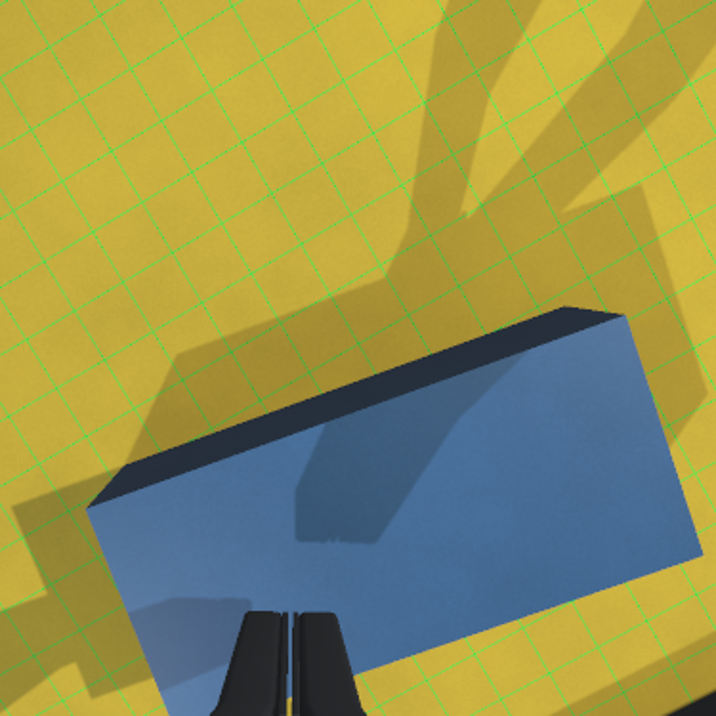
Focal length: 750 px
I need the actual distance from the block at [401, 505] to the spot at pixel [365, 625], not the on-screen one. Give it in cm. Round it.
3 centimetres
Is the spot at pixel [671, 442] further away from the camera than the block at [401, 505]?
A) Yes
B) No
A
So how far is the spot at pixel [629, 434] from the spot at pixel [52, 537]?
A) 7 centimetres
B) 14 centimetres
B
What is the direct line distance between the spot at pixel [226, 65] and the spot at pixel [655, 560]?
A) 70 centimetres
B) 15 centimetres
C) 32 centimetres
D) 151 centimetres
B
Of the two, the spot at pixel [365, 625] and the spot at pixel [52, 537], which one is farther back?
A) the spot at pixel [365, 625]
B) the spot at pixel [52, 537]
B
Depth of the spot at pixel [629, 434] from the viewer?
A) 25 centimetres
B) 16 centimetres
B
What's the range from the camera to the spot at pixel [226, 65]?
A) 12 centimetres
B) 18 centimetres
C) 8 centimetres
B
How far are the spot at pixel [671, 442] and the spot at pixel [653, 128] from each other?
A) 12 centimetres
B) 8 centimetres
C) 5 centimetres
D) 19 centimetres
B
